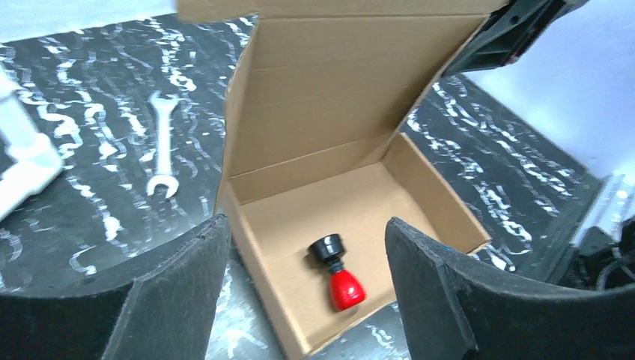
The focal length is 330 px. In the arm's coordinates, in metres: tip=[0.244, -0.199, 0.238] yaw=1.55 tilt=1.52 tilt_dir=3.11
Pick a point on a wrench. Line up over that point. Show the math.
Wrench: pixel (161, 150)
Where the gripper would land: (255, 330)
Gap right in the image ≈ -0.143 m
Gap up in the image ≈ 0.208 m
Image right, in the arm's axes = (cos(yaw), sin(yaw)) = (cos(1.55), sin(1.55)) = (0.021, 1.000)
Image up, in the arm's axes = (-sin(yaw), cos(yaw)) = (-1.000, 0.021)
Move = gap right · image right + gap up · image up = -0.143 · (0.021, 1.000) + 0.208 · (-1.000, 0.021) = (-0.211, -0.139) m
New position = tip + move = (0.244, -0.199) + (-0.211, -0.139) = (0.033, -0.338) m
Length of the move = √((-0.211)² + (-0.139)²) = 0.253 m
Lined up before the move (within 0.02 m)? 0.253 ≥ 0.02, so no
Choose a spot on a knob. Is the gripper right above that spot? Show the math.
Knob: pixel (338, 274)
Where the gripper would land: (255, 330)
Gap right in the image ≈ 0.082 m
Gap up in the image ≈ 0.056 m
Image right, in the arm's axes = (cos(yaw), sin(yaw)) = (cos(1.55), sin(1.55)) = (0.021, 1.000)
Image up, in the arm's axes = (-sin(yaw), cos(yaw)) = (-1.000, 0.021)
Move = gap right · image right + gap up · image up = 0.082 · (0.021, 1.000) + 0.056 · (-1.000, 0.021) = (-0.054, 0.083) m
New position = tip + move = (0.244, -0.199) + (-0.054, 0.083) = (0.190, -0.116) m
Length of the move = √((-0.054)² + 0.083²) = 0.099 m
Lined up (within 0.02 m)? 0.099 ≥ 0.02, so no
